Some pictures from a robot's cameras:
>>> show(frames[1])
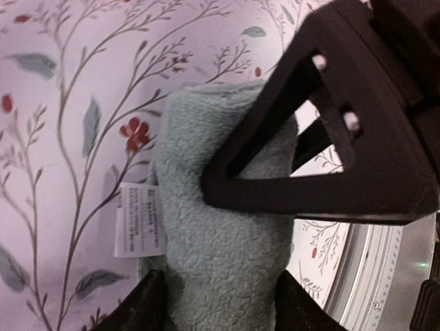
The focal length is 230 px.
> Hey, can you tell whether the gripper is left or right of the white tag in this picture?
right
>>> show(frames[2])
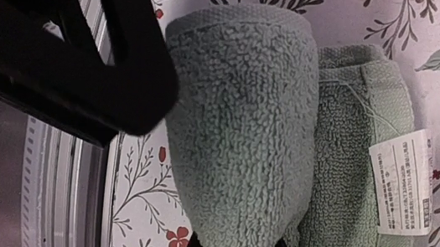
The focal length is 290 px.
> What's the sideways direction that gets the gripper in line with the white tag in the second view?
right
